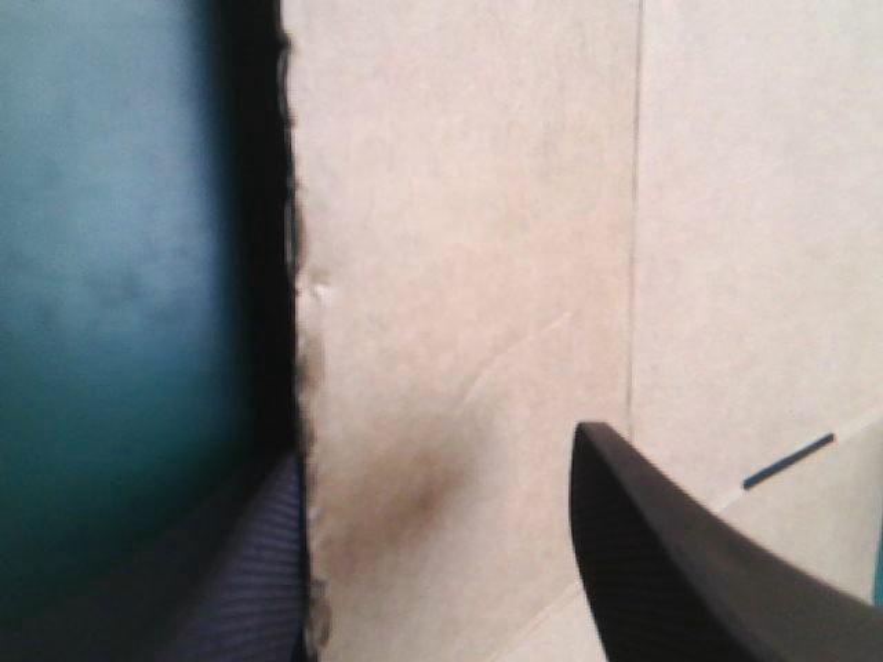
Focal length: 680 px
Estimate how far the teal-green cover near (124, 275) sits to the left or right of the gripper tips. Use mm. left by 44 millimeters
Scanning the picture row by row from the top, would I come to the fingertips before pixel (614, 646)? yes
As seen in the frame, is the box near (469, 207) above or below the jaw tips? above
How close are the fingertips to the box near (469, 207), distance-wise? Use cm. ~4.8 centimeters
